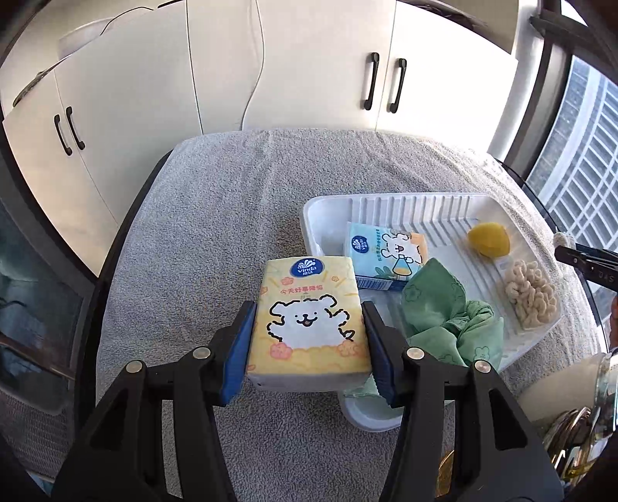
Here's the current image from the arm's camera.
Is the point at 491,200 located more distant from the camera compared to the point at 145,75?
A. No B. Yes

A

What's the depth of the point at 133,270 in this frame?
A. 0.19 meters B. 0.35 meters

A

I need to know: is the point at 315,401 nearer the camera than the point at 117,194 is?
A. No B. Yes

B

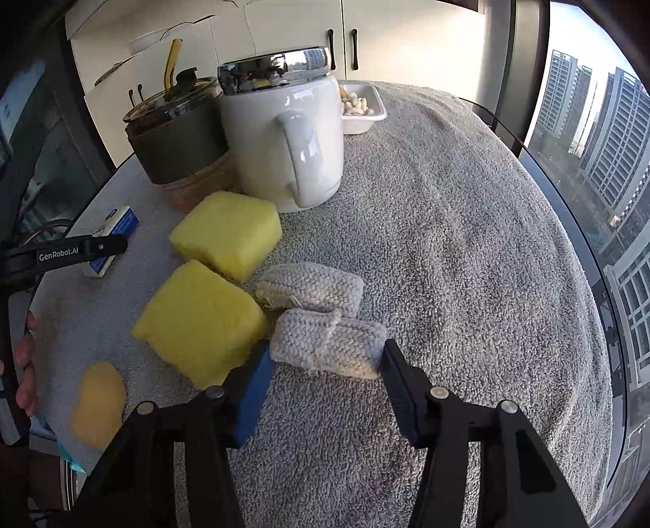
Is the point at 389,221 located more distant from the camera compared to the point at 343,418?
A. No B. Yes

B

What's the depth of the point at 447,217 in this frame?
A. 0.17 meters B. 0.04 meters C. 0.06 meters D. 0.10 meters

A

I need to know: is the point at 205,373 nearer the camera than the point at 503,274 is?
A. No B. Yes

B

